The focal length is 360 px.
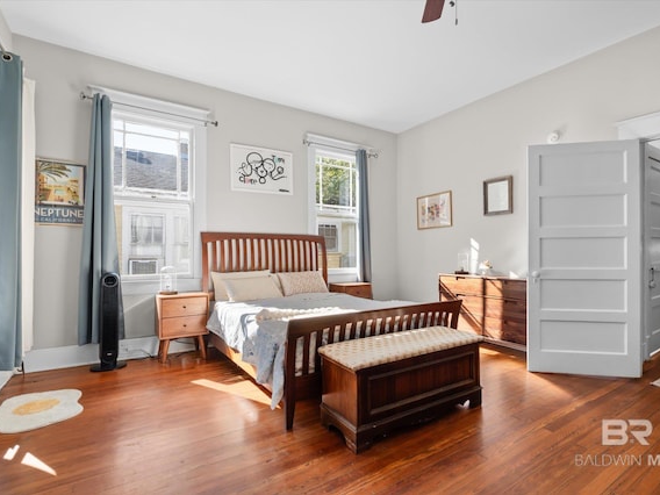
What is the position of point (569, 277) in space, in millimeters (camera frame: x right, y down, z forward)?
(2197, 271, 3181)

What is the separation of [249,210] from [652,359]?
469 centimetres

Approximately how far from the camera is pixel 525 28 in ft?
10.2

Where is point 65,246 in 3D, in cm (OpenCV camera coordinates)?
(-257, -1, 363)

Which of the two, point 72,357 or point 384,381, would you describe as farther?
point 72,357

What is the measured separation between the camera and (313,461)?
75.3 inches

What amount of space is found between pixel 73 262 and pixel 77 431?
6.32 ft

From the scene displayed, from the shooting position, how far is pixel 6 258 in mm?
2882

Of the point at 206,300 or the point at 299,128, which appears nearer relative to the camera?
the point at 206,300

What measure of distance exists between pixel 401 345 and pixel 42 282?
3.43 meters

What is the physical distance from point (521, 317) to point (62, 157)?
4857 millimetres

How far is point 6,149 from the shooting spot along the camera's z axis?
2906mm

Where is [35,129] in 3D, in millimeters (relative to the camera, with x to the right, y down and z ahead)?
(-2748, -1104, 3497)

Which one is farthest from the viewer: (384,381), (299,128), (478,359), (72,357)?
(299,128)

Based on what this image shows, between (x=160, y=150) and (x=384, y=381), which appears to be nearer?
(x=384, y=381)

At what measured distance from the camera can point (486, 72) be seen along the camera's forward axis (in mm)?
3902

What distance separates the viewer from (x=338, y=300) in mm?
3749

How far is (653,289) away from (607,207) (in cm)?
132

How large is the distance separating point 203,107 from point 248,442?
370 centimetres

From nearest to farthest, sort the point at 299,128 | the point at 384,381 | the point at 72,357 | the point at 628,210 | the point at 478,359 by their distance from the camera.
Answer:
the point at 384,381 < the point at 478,359 < the point at 628,210 < the point at 72,357 < the point at 299,128

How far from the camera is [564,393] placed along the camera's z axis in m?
2.72

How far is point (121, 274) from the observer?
390 centimetres

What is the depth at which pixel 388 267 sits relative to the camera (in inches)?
229
